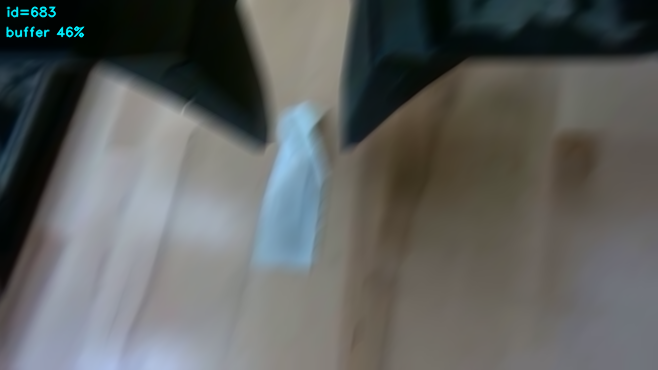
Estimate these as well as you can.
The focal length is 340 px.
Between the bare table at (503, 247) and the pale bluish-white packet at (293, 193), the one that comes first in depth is the bare table.
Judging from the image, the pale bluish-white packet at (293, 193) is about 6 cm long.
